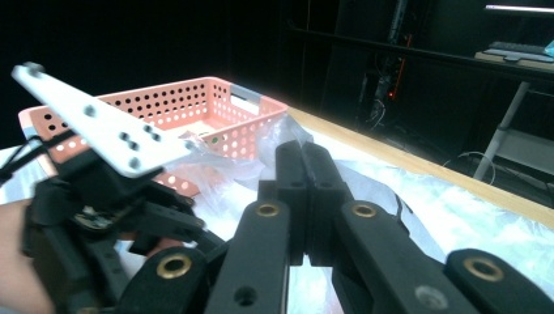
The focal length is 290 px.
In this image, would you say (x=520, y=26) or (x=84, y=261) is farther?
(x=520, y=26)

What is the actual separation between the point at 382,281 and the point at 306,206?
1.31 inches

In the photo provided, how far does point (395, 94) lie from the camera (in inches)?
79.09

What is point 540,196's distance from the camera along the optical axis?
1510mm

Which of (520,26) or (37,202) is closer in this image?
(37,202)

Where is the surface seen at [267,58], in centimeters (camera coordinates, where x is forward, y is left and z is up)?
(152.0, 5.0, 52.7)

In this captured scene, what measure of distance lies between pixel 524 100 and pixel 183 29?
1.599 metres

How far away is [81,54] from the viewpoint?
3.416ft

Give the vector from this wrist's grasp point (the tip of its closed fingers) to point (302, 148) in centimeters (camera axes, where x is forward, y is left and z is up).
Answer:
(0.6, -0.2, 1.0)

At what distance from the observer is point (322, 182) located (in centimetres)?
8.1

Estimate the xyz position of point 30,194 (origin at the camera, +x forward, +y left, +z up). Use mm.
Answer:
(349, 304, -46)

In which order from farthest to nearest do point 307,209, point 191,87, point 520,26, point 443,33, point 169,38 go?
point 443,33
point 520,26
point 169,38
point 191,87
point 307,209

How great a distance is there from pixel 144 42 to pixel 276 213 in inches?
52.99

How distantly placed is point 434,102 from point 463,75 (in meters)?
0.231

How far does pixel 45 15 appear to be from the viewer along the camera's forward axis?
93.7 centimetres

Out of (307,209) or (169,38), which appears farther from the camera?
(169,38)

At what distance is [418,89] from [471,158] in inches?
21.81

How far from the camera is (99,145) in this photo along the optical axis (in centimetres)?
15.0

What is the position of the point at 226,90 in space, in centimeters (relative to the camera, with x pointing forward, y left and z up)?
(51.8, 9.1, 12.0)

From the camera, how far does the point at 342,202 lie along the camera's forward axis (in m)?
0.078

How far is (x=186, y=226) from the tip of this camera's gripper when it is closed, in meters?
0.130

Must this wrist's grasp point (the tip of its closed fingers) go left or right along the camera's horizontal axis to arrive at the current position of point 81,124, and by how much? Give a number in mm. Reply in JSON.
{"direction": "left", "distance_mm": 113}

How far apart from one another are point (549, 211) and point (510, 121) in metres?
1.227

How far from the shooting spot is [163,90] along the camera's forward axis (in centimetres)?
48.4

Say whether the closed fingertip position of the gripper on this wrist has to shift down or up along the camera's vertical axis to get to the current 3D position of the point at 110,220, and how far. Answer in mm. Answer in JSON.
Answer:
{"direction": "down", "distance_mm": 33}

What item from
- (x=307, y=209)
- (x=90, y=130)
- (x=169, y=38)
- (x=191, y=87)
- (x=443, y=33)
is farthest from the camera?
(x=443, y=33)

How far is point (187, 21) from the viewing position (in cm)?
130.5
